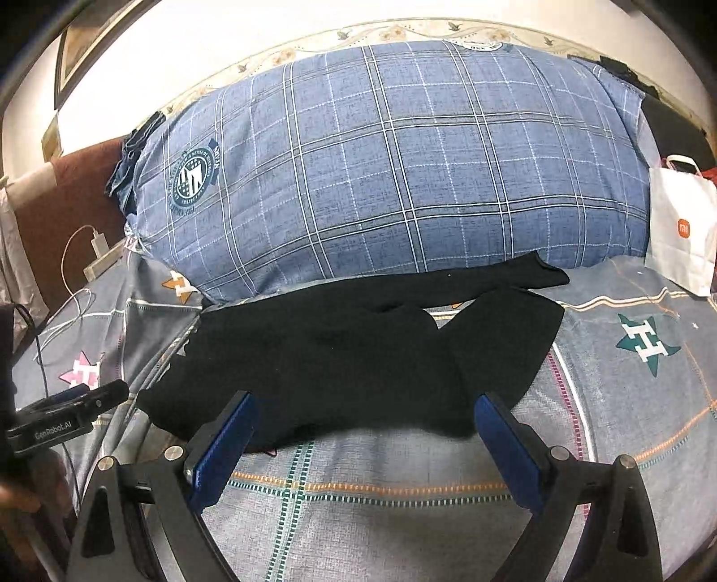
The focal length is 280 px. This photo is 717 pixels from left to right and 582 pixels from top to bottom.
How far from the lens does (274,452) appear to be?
0.207m

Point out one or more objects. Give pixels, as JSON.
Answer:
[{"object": "white paper bag", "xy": [681, 233]}, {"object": "pants", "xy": [359, 358]}]

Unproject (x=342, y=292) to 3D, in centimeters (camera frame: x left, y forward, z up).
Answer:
(2.4, 38.7, 3.5)

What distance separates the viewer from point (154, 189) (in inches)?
17.33

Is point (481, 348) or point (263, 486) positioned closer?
point (263, 486)

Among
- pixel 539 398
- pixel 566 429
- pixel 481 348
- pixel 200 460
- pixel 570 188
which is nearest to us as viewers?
pixel 200 460

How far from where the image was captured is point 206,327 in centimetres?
39.0

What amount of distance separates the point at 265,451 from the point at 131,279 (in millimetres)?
429

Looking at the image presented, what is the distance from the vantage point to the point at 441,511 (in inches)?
5.63

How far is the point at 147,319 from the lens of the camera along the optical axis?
37.9 centimetres

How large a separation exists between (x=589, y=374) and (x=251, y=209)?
1.741 feet

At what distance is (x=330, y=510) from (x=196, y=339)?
1.058 feet

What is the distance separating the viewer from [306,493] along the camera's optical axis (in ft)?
0.566

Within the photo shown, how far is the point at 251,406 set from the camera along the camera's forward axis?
0.355ft

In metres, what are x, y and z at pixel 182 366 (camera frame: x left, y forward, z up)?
(0.241, 0.316, -0.067)

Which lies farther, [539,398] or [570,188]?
[570,188]

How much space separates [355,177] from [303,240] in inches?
5.26

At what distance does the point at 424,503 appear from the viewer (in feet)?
0.493
